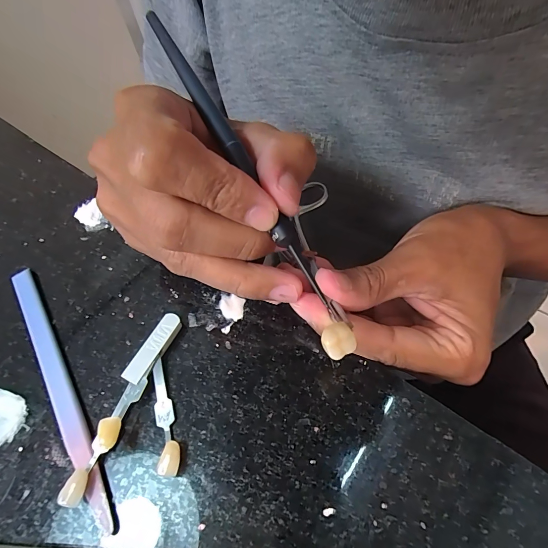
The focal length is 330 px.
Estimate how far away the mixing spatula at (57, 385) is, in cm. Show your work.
Edge pixels: (21, 270), (110, 534)
Actual size ≈ 12.4 cm
Size in the image = √((110 - 21)² + (534 - 270)²) = 279 px
Distance from the camera = focal length · actual size / size in the image = 330 · 12.4 / 279 = 14.7 cm
